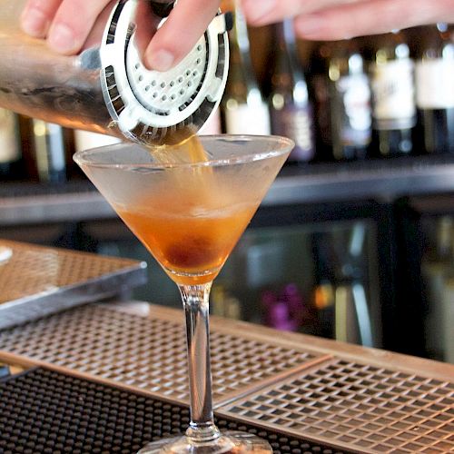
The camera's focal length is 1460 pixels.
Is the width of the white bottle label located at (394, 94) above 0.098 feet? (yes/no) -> yes
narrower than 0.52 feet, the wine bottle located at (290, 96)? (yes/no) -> yes
